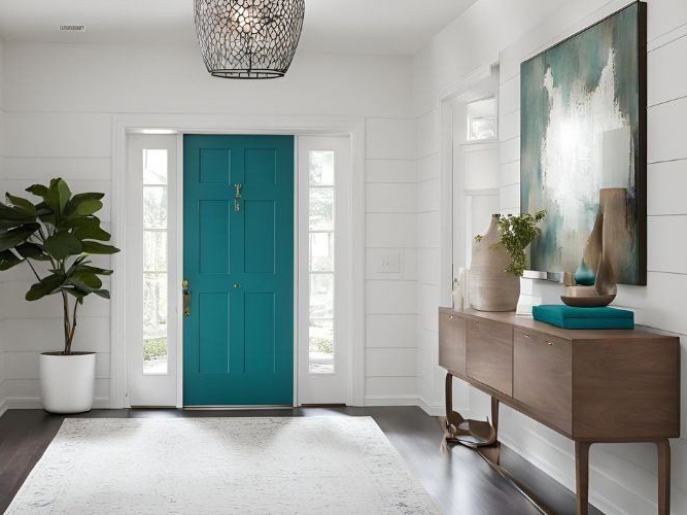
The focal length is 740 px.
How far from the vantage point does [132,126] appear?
5232mm

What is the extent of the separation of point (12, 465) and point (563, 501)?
2754 mm

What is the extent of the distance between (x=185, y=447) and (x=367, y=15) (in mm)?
2853

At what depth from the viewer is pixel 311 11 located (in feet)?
15.0

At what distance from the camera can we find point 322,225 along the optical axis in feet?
18.3

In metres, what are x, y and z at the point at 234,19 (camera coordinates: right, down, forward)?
(-0.48, -1.05, 3.26)

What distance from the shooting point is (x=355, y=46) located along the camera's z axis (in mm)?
5340

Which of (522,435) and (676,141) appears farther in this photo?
(522,435)

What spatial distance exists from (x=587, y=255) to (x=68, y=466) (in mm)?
2736

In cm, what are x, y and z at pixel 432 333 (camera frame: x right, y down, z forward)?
(61, 53, 525)

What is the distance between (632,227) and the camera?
9.87ft

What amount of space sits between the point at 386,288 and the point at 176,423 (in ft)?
5.95

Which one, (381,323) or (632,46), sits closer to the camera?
(632,46)

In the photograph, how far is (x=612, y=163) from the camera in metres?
3.13

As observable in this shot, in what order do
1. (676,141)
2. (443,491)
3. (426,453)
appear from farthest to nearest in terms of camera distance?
(426,453), (443,491), (676,141)

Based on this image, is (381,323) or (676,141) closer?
(676,141)

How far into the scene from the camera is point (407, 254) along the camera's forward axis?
220 inches

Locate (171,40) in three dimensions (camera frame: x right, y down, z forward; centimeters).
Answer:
(-121, -153, 515)

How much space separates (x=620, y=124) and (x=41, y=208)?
3546 millimetres

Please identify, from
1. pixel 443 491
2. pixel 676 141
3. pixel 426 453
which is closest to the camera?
pixel 676 141

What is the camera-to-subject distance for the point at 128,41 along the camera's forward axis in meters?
5.16

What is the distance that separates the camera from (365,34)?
506 cm

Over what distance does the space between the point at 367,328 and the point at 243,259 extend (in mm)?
1049
